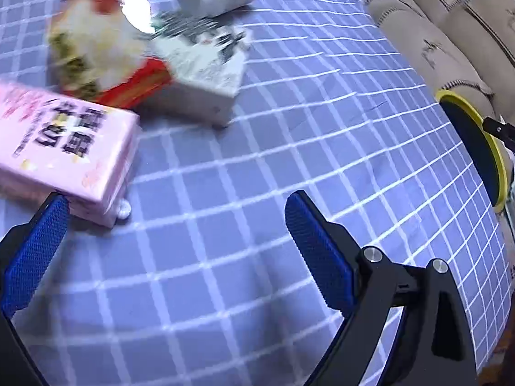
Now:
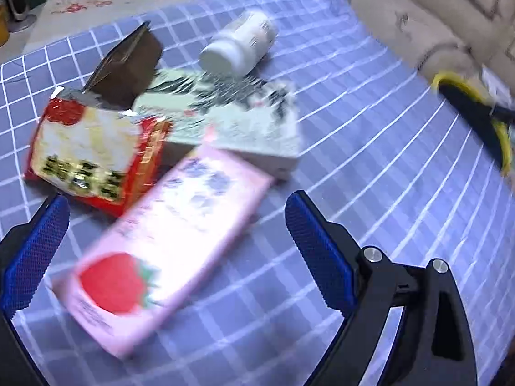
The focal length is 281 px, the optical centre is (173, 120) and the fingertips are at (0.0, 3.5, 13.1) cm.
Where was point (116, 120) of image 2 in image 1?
[76, 25]
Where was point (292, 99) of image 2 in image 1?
[245, 44]
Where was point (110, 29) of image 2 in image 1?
out of view
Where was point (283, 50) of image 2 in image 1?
[268, 8]
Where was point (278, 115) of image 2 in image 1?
[222, 54]
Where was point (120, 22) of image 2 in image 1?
out of view
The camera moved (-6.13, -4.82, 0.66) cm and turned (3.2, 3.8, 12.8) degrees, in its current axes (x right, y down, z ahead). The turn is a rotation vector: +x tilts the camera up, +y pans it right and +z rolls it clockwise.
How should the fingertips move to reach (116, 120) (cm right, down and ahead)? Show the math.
Same point in image 1: (76, 25)
Lens distortion: too large to triangulate
Depth by eye ≈ 17.5 cm
Right of the camera = (x − centre x) × depth / focal length = (116 − 173) × 17.5 / 281 = -3.5 cm
Down from the camera = (y − centre y) × depth / focal length = (120 − 120) × 17.5 / 281 = 0.0 cm
From the fingertips = (right, down, depth) − fingertips = (-3.5, 0.0, 17.5) − (0.0, 3.5, 13.1) = (-3.5, -3.5, 4.4) cm
Is that point where the fingertips would close? no
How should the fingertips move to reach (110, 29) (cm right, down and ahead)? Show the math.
Same point in image 1: out of view, so can't triangulate
Depth by eye ≈ 27.9 cm
Right of the camera ≈ -6.6 cm
Down from the camera ≈ -9.6 cm
From the fingertips = (right, down, depth) − fingertips = (-6.6, -9.6, 27.9) − (0.0, 3.5, 13.1) = (-6.6, -13.1, 14.8) cm
Is that point where the fingertips would close? no
